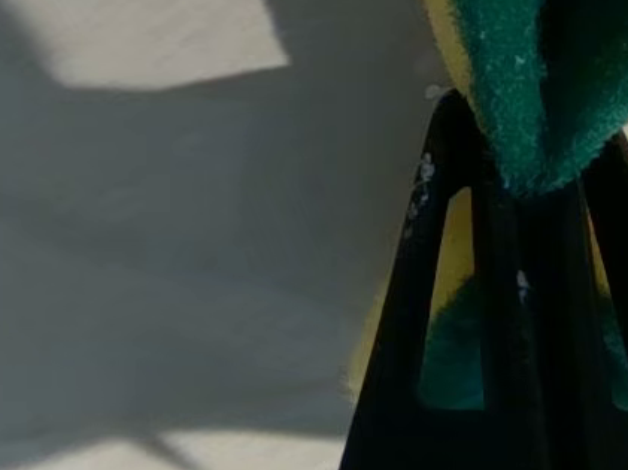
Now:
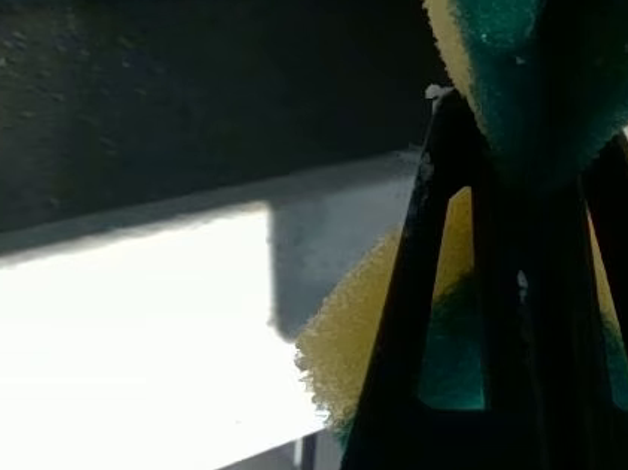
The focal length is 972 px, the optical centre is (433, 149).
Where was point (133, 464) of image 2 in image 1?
out of view
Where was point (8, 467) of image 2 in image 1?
out of view
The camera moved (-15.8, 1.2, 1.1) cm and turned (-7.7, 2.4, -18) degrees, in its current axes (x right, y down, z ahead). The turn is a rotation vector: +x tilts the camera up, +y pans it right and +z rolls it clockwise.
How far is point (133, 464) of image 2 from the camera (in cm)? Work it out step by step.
In image 1: out of view, so can't triangulate
Estimated depth ≈ 31.0 cm
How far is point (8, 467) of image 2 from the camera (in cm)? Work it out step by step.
In image 1: out of view, so can't triangulate
Estimated depth ≈ 28.1 cm
